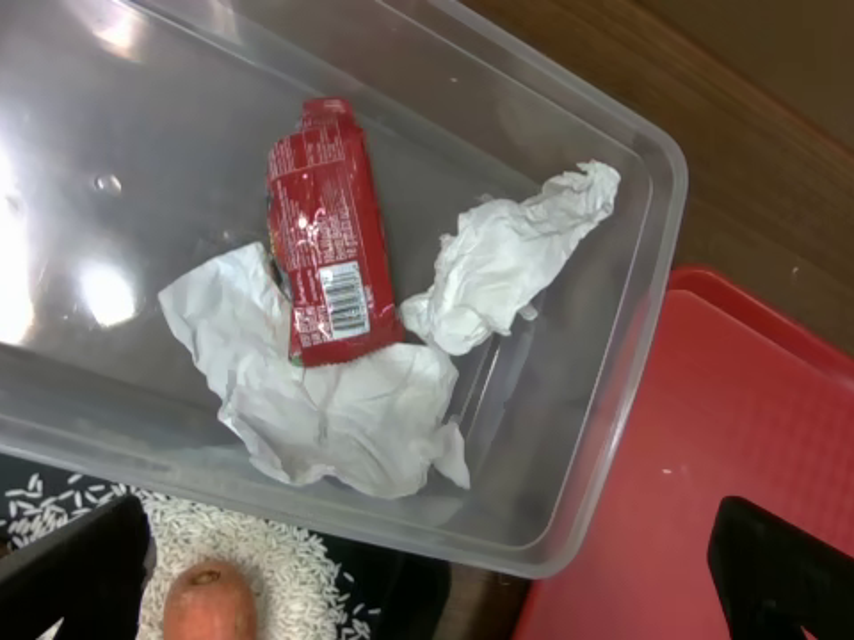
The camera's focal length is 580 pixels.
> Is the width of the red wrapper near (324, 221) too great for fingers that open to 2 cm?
Yes.
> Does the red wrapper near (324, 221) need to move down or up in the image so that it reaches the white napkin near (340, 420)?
Down.
